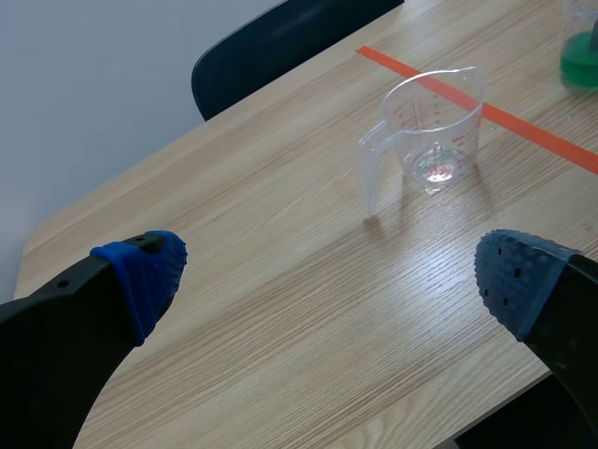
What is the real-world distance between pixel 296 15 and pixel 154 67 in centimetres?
28.1

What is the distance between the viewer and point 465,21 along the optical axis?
0.556 metres

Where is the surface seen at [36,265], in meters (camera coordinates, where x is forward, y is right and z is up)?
(0.554, -0.405, -0.050)

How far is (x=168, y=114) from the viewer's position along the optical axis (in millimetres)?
727

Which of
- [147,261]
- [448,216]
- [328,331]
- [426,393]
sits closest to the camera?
[147,261]

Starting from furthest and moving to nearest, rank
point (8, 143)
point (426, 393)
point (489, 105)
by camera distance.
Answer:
point (8, 143) → point (489, 105) → point (426, 393)

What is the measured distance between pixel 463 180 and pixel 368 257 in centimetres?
12.8

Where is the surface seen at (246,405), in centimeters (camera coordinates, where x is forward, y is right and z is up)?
(30.8, -4.7, -14.6)

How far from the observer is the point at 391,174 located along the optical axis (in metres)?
0.414

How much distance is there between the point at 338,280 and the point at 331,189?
0.412 ft

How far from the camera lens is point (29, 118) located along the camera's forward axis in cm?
60.5

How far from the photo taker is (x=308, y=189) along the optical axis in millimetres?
448

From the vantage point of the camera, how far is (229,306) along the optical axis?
1.242 ft

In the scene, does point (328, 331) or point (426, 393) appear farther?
point (328, 331)

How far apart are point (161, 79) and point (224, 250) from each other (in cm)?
44.4

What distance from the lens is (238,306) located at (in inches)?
14.76

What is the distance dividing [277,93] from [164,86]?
240 millimetres

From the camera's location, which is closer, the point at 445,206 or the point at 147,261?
the point at 147,261

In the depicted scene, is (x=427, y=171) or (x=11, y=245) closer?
(x=427, y=171)

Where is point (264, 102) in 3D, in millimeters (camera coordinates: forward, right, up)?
(619, -63, 219)

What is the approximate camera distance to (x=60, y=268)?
1.722 feet

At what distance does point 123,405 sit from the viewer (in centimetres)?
34.9

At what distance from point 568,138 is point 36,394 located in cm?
44.3
